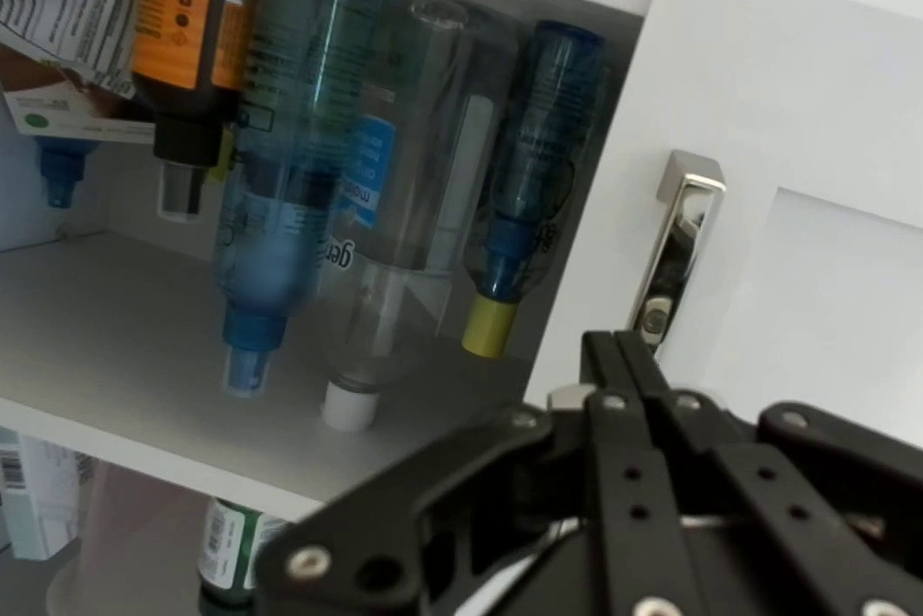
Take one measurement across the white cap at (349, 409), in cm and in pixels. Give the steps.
Physical size ≈ 2.9 cm
Edges: (324, 403), (373, 415)
Size in the image = √((373 − 324)² + (415 − 403)²) = 50 px
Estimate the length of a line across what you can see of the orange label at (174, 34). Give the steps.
Physical size ≈ 2.7 cm
Edges: (136, 28), (203, 39)
Size in the image = √((203 − 136)² + (39 − 28)²) = 68 px
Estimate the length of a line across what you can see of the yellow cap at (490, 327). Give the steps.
Physical size ≈ 2.4 cm
Edges: (467, 320), (508, 333)
Size in the image = √((508 − 467)² + (333 − 320)²) = 43 px
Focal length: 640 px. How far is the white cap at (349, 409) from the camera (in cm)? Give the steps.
Distance from the camera = focal length × physical size / size in the image = 640 × 2.9 / 50 = 37.1 cm
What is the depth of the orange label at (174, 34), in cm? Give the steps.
Distance from the camera = focal length × physical size / size in the image = 640 × 2.7 / 68 = 25.4 cm
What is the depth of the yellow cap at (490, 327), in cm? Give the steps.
Distance from the camera = focal length × physical size / size in the image = 640 × 2.4 / 43 = 35.7 cm
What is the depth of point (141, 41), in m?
0.25
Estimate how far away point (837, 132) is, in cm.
20.1
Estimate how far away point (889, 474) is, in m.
0.10
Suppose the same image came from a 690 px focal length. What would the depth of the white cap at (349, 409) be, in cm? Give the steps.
Distance from the camera = focal length × physical size / size in the image = 690 × 2.9 / 50 = 40.0 cm
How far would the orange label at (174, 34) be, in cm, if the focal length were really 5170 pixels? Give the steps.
Distance from the camera = focal length × physical size / size in the image = 5170 × 2.7 / 68 = 205.3 cm
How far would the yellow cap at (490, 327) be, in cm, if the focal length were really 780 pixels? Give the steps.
Distance from the camera = focal length × physical size / size in the image = 780 × 2.4 / 43 = 43.5 cm
